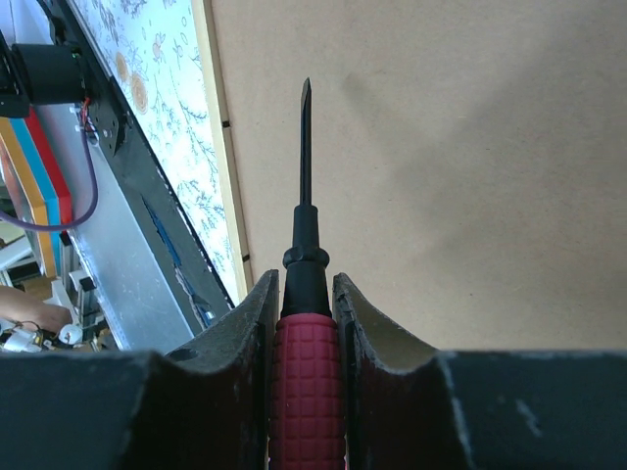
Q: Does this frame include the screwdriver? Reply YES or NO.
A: YES
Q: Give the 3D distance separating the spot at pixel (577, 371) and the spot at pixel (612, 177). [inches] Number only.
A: 4.5
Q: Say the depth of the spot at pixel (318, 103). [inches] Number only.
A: 7.7
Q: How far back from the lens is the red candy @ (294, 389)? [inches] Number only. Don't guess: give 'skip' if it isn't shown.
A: skip
